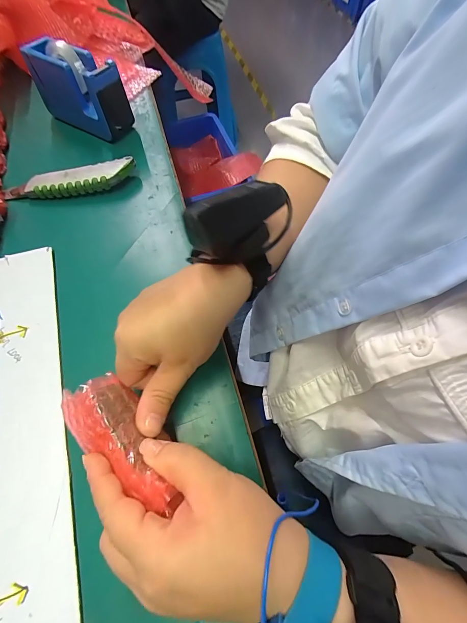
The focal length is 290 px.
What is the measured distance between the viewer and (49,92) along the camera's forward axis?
0.39m

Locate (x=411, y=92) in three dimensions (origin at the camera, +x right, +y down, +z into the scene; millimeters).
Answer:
(91, -112, 147)

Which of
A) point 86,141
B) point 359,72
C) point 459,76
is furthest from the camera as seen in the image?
point 86,141

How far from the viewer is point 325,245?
0.20 m

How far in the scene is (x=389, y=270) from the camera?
16.3cm

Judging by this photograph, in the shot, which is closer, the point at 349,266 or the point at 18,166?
the point at 349,266

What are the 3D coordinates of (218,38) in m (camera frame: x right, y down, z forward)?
(-0.060, -1.095, 1.151)

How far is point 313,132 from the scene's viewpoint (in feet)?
0.86

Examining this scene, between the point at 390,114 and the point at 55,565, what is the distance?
345mm

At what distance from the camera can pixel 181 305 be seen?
193 millimetres

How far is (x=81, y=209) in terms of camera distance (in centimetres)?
34.1

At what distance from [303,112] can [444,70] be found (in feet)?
0.55

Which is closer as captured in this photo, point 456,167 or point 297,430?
point 456,167

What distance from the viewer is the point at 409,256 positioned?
154 mm

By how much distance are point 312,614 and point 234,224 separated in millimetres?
211

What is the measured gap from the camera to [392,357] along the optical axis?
0.16 meters

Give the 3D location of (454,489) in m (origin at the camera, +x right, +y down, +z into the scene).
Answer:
(0.109, 0.088, 0.142)

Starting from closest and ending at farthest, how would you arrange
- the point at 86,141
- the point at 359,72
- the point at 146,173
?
the point at 359,72, the point at 146,173, the point at 86,141

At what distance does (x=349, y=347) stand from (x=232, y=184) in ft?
2.71

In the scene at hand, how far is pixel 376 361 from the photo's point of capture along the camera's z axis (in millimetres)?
171

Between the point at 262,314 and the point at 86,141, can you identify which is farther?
the point at 86,141

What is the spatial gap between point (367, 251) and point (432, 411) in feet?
0.31

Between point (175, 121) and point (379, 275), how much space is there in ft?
3.56
